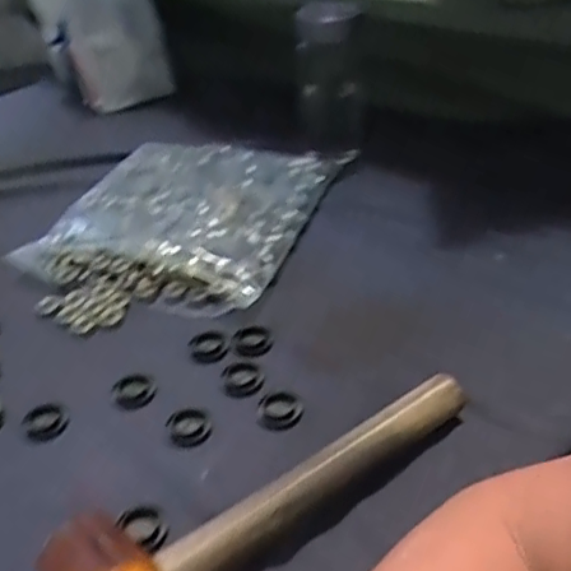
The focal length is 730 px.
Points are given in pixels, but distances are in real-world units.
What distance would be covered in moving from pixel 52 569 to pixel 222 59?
835mm

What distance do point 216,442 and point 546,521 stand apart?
0.265 metres

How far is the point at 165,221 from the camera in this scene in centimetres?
74.0

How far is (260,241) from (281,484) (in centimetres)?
29.7

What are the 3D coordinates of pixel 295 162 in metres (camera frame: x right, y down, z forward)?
(0.011, -0.138, 0.815)

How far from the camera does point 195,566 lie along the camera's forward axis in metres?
0.392

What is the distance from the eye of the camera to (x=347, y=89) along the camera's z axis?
88.5 cm

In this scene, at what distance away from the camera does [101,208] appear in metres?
0.756

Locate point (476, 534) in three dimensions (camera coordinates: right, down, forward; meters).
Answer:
(0.078, 0.102, 0.299)

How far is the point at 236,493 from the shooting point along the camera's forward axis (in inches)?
18.95

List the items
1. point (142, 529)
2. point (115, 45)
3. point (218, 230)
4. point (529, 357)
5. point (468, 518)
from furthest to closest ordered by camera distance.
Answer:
point (115, 45), point (218, 230), point (529, 357), point (142, 529), point (468, 518)

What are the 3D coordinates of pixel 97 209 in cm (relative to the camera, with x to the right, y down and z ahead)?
(-19.6, -7.9, 75.5)

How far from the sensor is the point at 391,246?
72.0 centimetres

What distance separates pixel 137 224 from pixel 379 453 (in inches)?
14.58

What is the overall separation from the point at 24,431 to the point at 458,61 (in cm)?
61.1

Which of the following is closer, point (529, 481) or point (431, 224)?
point (529, 481)

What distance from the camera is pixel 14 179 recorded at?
2.787 ft

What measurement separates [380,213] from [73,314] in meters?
0.321

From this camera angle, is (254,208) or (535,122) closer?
(254,208)

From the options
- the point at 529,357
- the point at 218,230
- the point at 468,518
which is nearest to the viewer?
the point at 468,518

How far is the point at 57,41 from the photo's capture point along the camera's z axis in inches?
40.72

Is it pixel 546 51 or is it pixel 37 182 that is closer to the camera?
pixel 546 51

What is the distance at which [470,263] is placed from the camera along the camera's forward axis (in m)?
0.675
